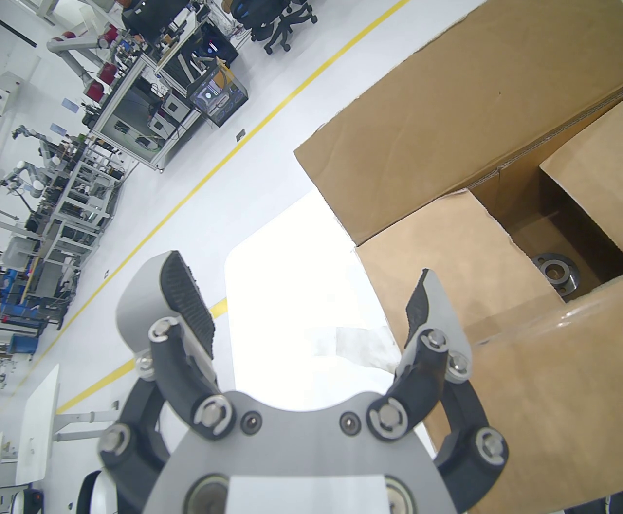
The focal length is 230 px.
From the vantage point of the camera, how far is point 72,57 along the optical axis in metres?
2.248

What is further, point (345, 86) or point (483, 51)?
point (345, 86)

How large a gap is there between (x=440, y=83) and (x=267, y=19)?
2.917 m

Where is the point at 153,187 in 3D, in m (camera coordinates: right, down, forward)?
(-2.003, -0.954, 3.028)

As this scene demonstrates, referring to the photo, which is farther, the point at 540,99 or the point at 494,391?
the point at 540,99

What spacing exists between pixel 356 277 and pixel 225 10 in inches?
185.12

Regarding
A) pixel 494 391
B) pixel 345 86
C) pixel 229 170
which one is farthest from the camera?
pixel 229 170

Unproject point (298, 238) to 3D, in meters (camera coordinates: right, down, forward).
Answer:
(-0.010, -0.047, 0.529)

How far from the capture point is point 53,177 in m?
3.493

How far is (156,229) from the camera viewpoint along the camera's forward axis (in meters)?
2.520

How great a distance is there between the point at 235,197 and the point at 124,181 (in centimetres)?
355.4

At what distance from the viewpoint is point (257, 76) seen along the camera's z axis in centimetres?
234.6

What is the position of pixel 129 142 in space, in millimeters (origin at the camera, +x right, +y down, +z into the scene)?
(-2110, -1414, 2704)

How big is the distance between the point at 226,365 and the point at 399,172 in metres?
1.432

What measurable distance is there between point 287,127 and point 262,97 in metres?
0.687

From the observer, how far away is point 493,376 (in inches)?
6.13

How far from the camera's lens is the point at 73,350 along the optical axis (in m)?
2.890

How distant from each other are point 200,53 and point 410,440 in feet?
12.982

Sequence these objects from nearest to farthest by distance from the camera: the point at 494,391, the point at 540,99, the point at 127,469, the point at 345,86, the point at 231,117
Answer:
the point at 127,469 → the point at 494,391 → the point at 540,99 → the point at 345,86 → the point at 231,117

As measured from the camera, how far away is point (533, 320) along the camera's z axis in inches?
5.97

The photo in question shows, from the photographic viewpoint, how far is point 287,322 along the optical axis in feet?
1.555

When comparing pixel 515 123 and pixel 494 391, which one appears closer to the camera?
pixel 494 391

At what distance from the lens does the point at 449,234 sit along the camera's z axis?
0.203 m
